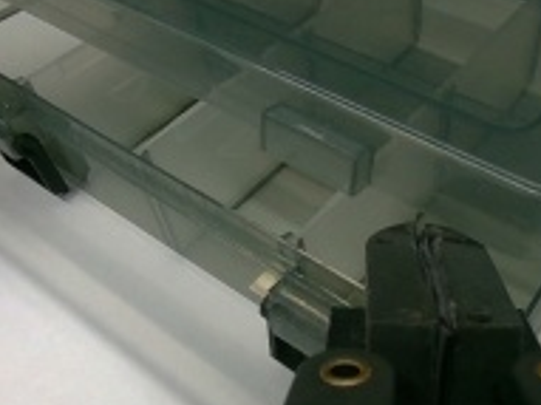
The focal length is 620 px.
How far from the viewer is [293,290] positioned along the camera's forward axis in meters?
0.129

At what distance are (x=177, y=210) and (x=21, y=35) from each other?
0.101 m

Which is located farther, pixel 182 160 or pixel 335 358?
pixel 182 160

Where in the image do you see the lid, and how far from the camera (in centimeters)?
(335, 12), 19.1 centimeters

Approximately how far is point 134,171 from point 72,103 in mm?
50

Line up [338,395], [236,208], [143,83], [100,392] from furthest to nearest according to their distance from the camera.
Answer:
1. [143,83]
2. [236,208]
3. [100,392]
4. [338,395]

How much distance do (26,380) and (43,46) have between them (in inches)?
4.51

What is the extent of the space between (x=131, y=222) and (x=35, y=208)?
0.109ft

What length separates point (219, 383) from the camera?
156 millimetres

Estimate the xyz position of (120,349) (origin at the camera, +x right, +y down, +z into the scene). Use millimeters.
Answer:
(-39, 39, 167)

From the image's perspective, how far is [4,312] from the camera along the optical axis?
0.180 m

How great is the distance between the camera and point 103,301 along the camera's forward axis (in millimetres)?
178

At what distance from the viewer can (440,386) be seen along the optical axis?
0.247 ft

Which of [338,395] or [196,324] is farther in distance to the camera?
[196,324]

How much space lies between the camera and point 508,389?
6.6 cm

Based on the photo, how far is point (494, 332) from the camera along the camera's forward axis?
0.071 metres

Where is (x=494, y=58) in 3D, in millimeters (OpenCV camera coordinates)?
(66, -43, 176)

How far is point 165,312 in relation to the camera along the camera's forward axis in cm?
17.3
